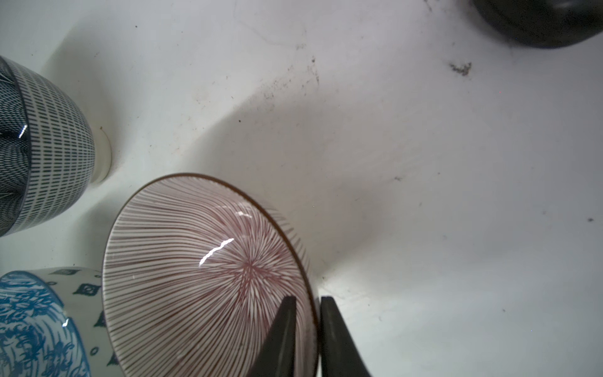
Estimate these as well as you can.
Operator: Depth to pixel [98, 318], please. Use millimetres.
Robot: roughly 133 millimetres
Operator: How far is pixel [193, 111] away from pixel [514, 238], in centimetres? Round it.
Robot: roughly 20 centimetres
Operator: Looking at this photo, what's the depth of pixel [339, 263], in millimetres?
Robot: roughly 129 millimetres
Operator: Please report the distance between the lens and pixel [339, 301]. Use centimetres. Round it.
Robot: roughly 13 centimetres
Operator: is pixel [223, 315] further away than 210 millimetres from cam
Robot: no
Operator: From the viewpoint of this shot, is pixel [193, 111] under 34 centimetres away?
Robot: yes
